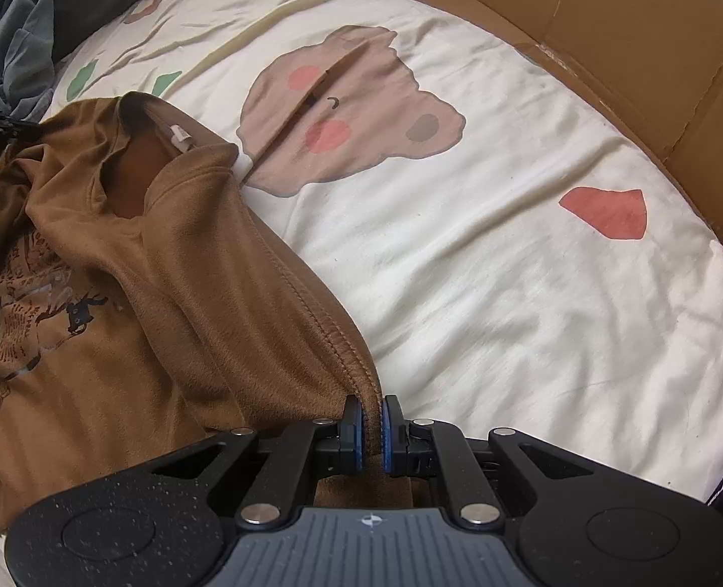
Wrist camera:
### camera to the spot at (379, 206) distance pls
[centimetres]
24.9

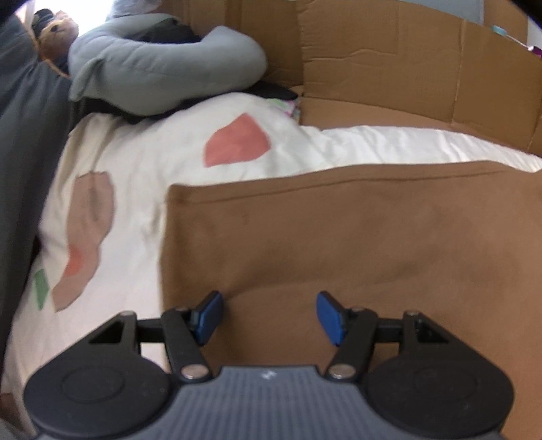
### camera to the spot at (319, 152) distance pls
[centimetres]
24.8

